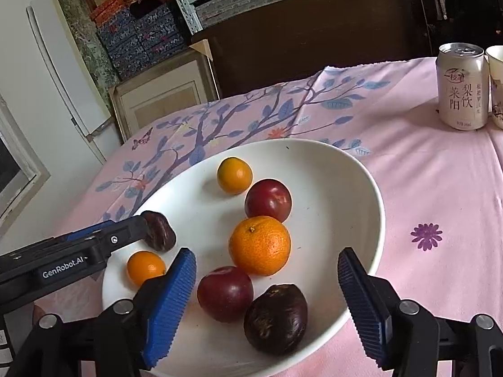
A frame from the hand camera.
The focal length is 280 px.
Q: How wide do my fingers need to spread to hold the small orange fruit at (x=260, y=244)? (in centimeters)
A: Around 4.4 centimeters.
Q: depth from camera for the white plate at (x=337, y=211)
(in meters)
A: Around 0.226 meters.
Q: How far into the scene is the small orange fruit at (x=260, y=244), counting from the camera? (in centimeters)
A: Around 18.7 centimeters.
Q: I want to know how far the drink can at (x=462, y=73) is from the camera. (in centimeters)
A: Around 21.5 centimeters.
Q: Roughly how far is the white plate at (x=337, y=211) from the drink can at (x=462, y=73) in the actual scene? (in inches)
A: Around 7.6 inches.
